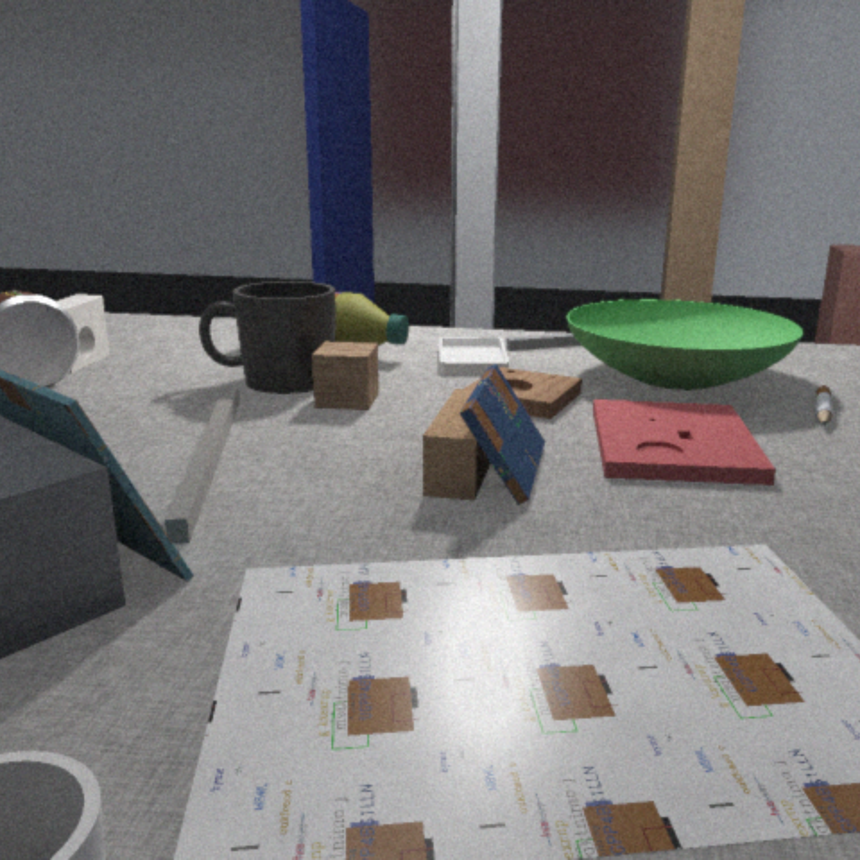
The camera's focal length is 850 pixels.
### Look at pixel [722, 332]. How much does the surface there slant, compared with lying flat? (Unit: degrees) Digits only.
41

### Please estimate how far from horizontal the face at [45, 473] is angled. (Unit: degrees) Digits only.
0

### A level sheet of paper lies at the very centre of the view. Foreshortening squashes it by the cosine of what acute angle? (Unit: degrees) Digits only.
70

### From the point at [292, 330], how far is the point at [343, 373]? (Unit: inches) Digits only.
3

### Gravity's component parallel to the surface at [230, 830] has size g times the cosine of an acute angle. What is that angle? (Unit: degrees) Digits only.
90

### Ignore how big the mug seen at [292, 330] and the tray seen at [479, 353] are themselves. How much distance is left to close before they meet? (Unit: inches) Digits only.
4

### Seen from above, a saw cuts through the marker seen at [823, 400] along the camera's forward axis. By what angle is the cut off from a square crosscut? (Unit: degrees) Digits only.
66

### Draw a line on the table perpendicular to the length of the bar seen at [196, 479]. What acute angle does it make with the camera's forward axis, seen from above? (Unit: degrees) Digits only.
84

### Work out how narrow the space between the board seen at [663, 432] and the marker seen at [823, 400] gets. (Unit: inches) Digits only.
3

